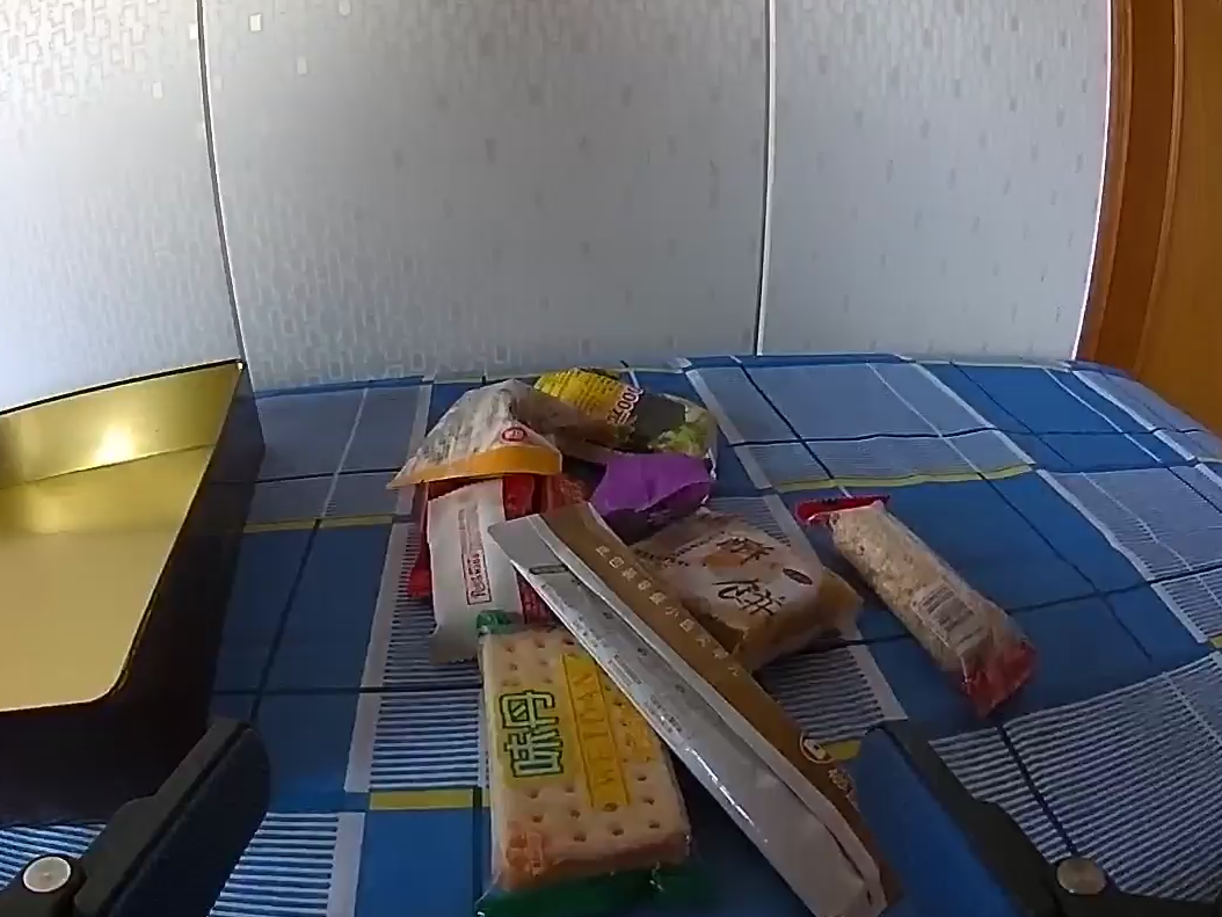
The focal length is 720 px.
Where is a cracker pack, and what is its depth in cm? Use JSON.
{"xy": [583, 779], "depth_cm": 18.4}
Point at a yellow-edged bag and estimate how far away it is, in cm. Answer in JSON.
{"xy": [485, 443], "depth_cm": 29.6}
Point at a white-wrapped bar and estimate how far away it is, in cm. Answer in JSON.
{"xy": [467, 582], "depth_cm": 25.9}
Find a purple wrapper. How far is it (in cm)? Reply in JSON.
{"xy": [647, 484], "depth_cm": 28.9}
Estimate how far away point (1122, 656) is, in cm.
22.5
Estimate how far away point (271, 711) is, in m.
0.228
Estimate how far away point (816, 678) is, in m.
0.235
